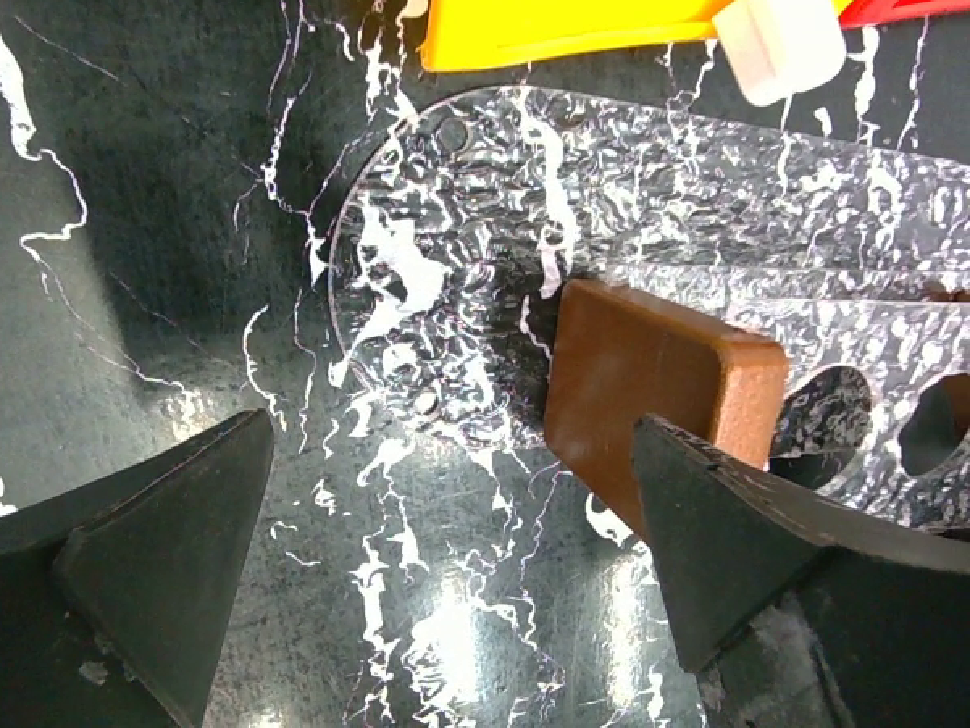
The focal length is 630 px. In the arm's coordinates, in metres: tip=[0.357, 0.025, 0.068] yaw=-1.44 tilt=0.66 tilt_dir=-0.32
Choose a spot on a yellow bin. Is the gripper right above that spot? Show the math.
Yellow bin: at (505, 8)
Where the gripper would land: (393, 360)
Gap right in the image ≈ 0.016 m
Gap up in the image ≈ 0.094 m
Image right, in the arm's axes = (cos(yaw), sin(yaw)) = (cos(-1.44), sin(-1.44)) = (0.130, -0.991)
Image up, in the arm's axes = (-sin(yaw), cos(yaw)) = (0.991, 0.130)
Move = gap right × image right + gap up × image up = 0.016 × (0.130, -0.991) + 0.094 × (0.991, 0.130) = (0.095, -0.004) m
New position = tip + move = (0.357, 0.025) + (0.095, -0.004) = (0.452, 0.021) m
Distance to move = √(0.095² + (-0.004)²) = 0.095 m
Lined up (within 0.02 m)? 0.095 ≥ 0.02, so no
